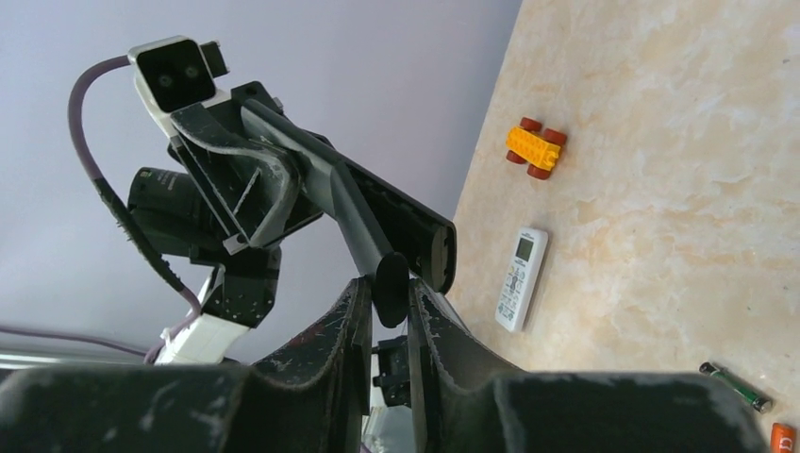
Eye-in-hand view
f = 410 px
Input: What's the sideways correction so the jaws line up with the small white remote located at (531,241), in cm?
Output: Close to 16.5 cm right.
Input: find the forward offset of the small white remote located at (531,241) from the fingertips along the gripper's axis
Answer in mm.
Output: About 230 mm, forward only.
